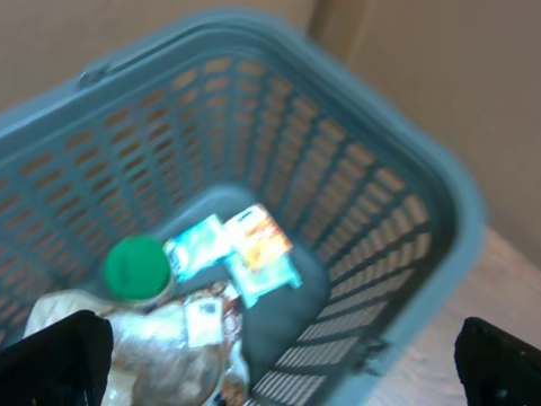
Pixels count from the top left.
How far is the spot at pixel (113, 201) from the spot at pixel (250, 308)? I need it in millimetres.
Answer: 206
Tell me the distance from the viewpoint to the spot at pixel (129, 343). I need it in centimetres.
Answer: 38.3
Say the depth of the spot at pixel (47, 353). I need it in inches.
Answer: 2.9
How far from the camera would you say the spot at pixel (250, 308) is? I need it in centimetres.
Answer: 45.7
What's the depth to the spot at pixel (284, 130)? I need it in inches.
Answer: 15.4
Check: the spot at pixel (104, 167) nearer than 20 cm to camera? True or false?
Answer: False.
